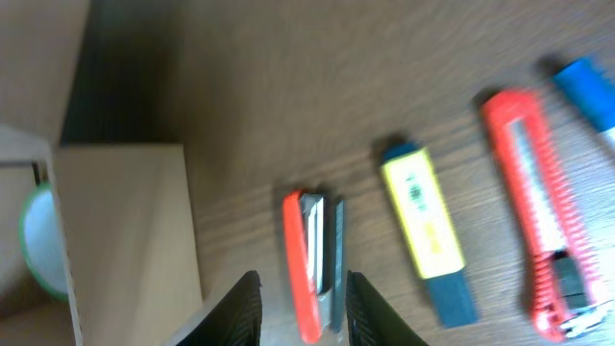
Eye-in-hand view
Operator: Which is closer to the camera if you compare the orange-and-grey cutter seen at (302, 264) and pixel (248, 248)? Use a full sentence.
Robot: Depth-wise, of the orange-and-grey cutter seen at (302, 264) and pixel (248, 248), the nearer is the orange-and-grey cutter seen at (302, 264).
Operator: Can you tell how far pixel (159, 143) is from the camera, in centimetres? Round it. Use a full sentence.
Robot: From where the picture was taken, pixel (159, 143) is about 25 centimeters away.
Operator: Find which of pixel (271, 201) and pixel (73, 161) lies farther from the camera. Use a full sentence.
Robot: Between pixel (73, 161) and pixel (271, 201), the one that lies farther from the camera is pixel (271, 201).
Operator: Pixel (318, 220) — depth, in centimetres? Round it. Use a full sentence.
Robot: Measured from the camera, pixel (318, 220) is 20 centimeters away.
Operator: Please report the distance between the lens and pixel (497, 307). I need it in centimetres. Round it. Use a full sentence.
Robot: Seen from the camera, pixel (497, 307) lies at a depth of 19 centimeters.
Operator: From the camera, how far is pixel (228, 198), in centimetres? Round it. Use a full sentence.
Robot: Pixel (228, 198) sits 24 centimeters from the camera.
